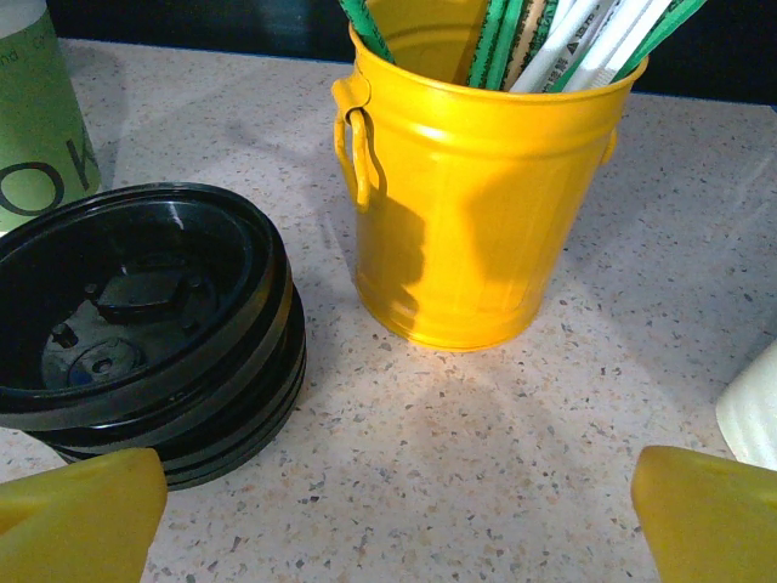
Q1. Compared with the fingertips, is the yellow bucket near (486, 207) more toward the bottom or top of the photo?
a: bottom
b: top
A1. b: top

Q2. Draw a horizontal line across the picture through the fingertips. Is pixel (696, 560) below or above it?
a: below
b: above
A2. a: below

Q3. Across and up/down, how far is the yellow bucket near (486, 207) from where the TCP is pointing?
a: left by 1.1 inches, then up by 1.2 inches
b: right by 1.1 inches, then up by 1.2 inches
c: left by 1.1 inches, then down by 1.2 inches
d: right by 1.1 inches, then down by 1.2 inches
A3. b: right by 1.1 inches, then up by 1.2 inches

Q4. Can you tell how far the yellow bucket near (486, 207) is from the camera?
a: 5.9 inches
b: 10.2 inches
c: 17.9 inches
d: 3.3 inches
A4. a: 5.9 inches

